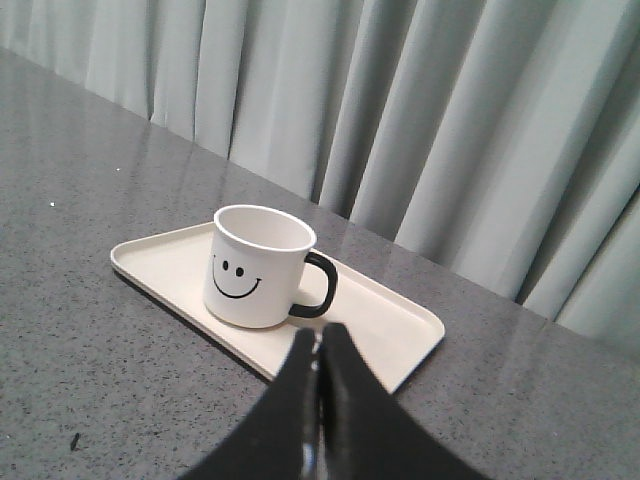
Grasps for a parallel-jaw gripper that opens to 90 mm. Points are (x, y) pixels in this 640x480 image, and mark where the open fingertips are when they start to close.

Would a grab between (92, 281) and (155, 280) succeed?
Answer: Yes

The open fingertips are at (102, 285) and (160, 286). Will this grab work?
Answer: Yes

